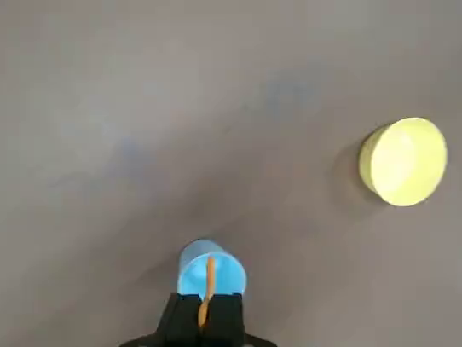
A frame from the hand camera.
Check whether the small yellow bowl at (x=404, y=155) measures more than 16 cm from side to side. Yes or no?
no
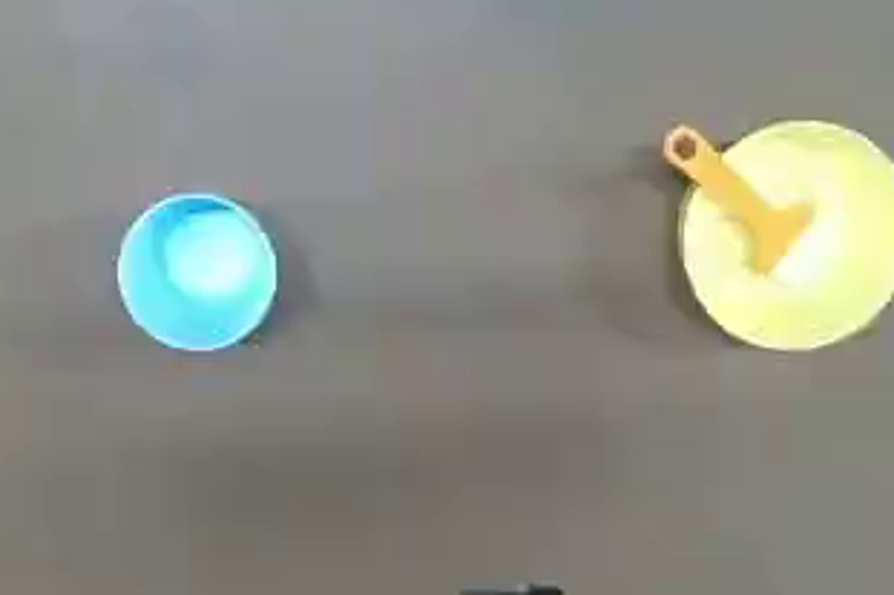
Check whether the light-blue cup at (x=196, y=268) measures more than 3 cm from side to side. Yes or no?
yes
